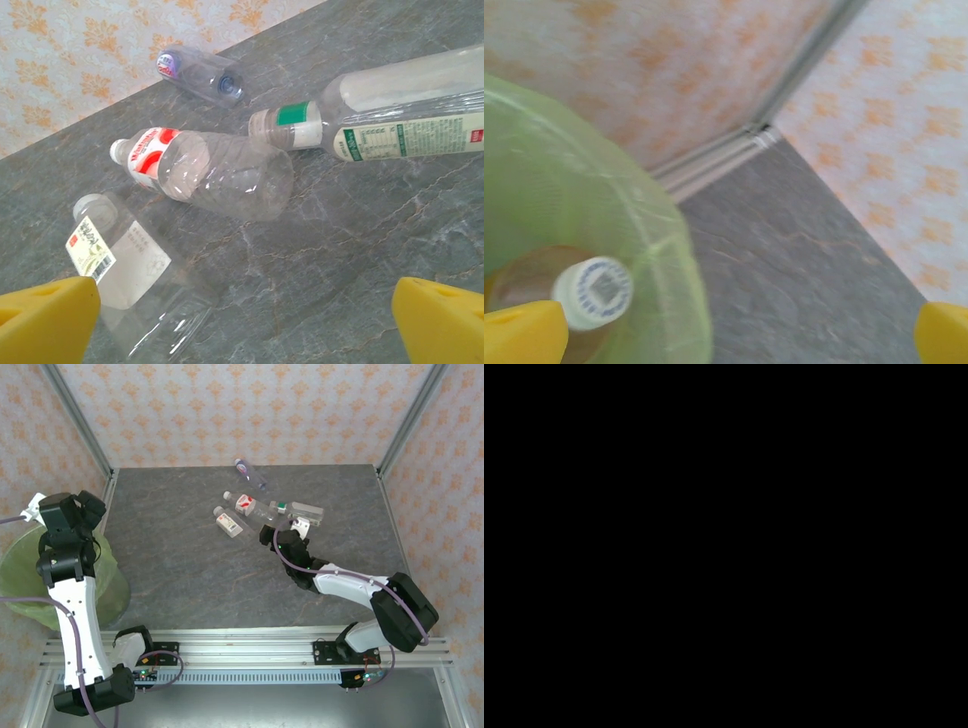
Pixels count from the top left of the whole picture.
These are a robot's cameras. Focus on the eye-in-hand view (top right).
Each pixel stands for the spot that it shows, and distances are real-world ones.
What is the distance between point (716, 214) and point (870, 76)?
323 mm

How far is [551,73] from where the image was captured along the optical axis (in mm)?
268

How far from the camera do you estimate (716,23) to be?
35.6 centimetres

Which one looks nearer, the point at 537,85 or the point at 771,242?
the point at 537,85

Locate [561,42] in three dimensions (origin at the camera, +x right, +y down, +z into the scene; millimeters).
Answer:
(-116, -98, 250)

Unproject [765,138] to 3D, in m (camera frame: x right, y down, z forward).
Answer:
(0.075, -0.082, 0.670)

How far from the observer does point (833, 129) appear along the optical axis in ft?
2.057

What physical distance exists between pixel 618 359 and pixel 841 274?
1.542 feet

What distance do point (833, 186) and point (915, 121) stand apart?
7.51 inches

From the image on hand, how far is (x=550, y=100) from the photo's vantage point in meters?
0.183

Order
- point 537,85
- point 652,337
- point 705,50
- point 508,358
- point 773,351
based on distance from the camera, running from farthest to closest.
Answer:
1. point 773,351
2. point 705,50
3. point 537,85
4. point 652,337
5. point 508,358

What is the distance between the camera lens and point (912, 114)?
0.527 meters

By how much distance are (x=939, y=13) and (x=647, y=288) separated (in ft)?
1.669

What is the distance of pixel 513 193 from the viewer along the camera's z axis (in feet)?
0.719

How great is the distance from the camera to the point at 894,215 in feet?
2.019

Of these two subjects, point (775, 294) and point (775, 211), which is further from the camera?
point (775, 211)

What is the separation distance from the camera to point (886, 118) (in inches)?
21.96

